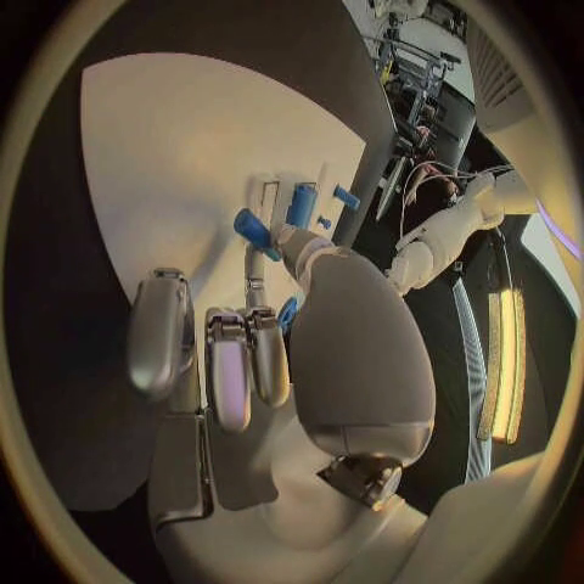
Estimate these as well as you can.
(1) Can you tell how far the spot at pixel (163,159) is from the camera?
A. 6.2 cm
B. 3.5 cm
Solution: A
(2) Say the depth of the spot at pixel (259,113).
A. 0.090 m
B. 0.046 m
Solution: A
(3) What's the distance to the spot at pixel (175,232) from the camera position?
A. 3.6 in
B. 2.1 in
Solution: A
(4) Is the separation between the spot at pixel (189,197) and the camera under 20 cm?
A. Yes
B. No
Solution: A
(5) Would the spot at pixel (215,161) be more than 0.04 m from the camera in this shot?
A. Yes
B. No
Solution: A
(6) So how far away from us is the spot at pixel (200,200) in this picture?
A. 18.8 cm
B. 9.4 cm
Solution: B
